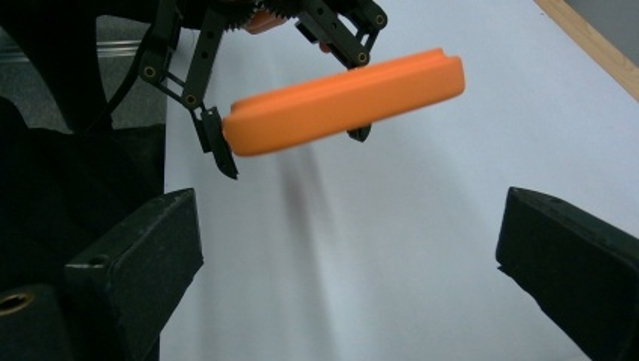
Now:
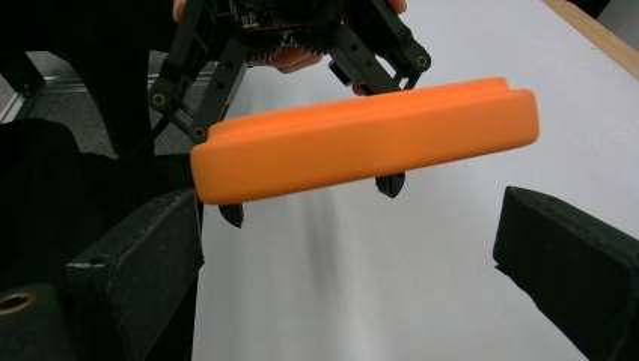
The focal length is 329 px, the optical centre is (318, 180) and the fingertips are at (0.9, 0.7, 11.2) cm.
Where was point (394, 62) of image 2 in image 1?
[355, 20]
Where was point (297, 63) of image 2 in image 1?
[265, 25]
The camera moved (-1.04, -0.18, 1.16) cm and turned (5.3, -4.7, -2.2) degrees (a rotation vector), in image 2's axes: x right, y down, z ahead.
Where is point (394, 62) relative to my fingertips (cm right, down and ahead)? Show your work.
Match in image 1: (355, 20)
Lens distortion: small
Without the rotation = (355, 20) rotated by (-5.3, 4.7, 2.2) degrees = (386, 56)
Parallax in x = 386 − 394 = -8 px, too small to triangulate
Depth by eye ≈ 16.3 cm
Right of the camera = (x − centre x) × depth / focal length = (394 − 318) × 16.3 / 329 = 3.8 cm
Down from the camera = (y − centre y) × depth / focal length = (62 − 180) × 16.3 / 329 = -5.8 cm
Offset = (right, down, depth) − fingertips = (3.8, -5.8, 16.3) − (0.9, 0.7, 11.2) = (2.9, -6.5, 5.1) cm
Is that point where the fingertips would close? no
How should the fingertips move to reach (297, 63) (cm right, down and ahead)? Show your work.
Match in image 1: (265, 25)
Lens distortion: too large to triangulate
Depth by eye ≈ 21.3 cm
Right of the camera = (x − centre x) × depth / focal length = (297 − 318) × 21.3 / 329 = -1.4 cm
Down from the camera = (y − centre y) × depth / focal length = (63 − 180) × 21.3 / 329 = -7.6 cm
Offset = (right, down, depth) − fingertips = (-1.4, -7.6, 21.3) − (0.9, 0.7, 11.2) = (-2.3, -8.3, 10.1) cm
Is that point where the fingertips would close? no
